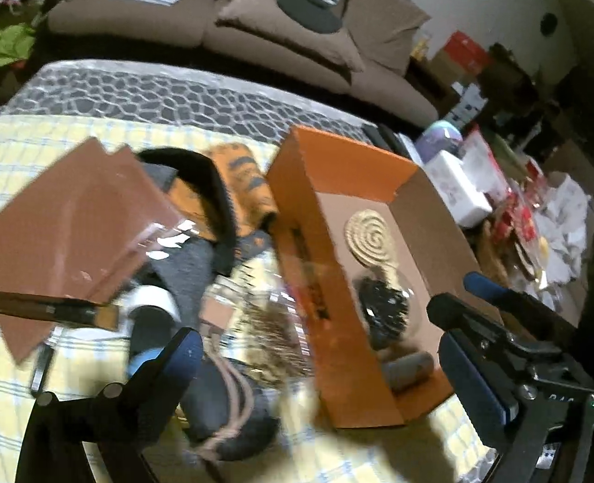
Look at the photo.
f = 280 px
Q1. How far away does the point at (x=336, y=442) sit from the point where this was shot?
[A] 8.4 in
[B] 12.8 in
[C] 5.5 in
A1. A

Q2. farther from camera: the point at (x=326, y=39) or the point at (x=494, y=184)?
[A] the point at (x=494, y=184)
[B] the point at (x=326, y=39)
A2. B

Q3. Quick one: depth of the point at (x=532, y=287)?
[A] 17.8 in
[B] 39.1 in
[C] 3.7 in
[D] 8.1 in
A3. A

